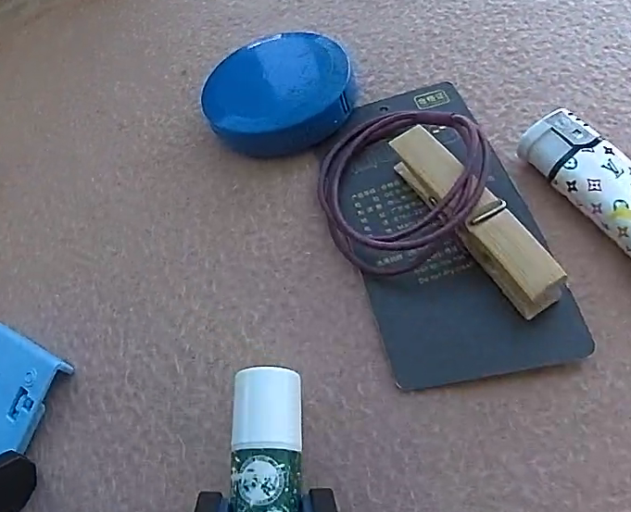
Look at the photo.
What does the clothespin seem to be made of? It seems to be made of wood, with a metal spring.
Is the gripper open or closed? The gripper is partly open, with its jaws on either side of the green and white tube.
At what distance from the camera does the surface at <488, 373> appear? 130 mm
I want to know how far the spot at pixel <11, 386> is from the camera. 151 mm
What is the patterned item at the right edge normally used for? It looks like a lighter, which is used for making a flame.
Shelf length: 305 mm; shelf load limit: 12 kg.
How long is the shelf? The shelf is 305 mm long.
